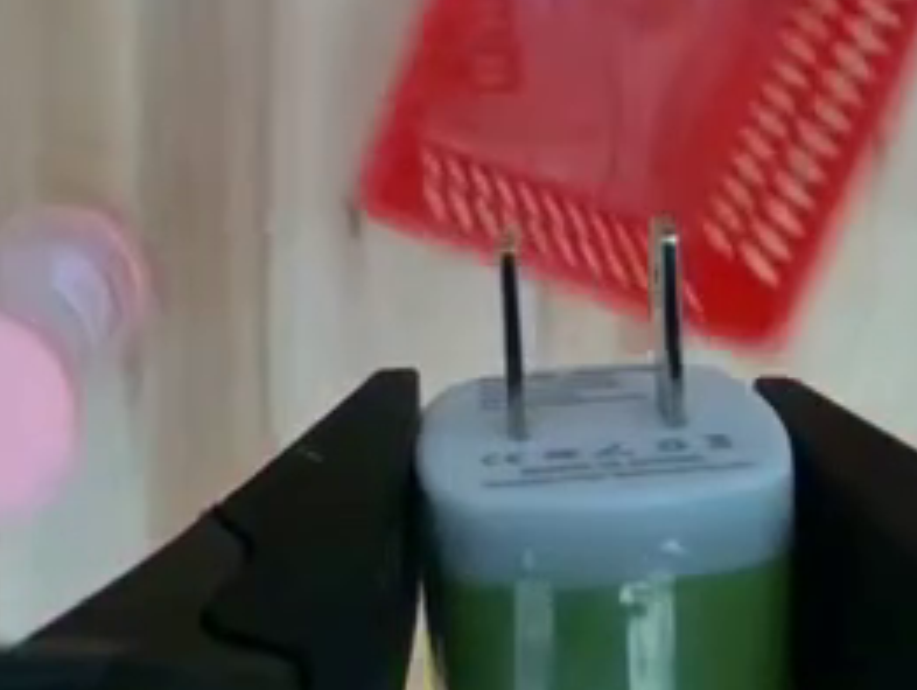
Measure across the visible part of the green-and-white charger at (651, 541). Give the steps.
Physical size: about 2.6 cm
Endpoints: (432, 541), (789, 541)
Size in pixels = 789 - 432 = 357 px
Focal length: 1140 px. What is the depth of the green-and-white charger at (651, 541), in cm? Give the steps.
Distance from the camera = focal length * physical size / size in pixels = 1140 * 2.6 / 357 = 8.3 cm
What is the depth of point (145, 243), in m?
0.313
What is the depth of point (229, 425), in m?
0.328
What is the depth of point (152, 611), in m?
0.062
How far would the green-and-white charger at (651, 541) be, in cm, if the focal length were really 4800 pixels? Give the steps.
Distance from the camera = focal length * physical size / size in pixels = 4800 * 2.6 / 357 = 35.0 cm
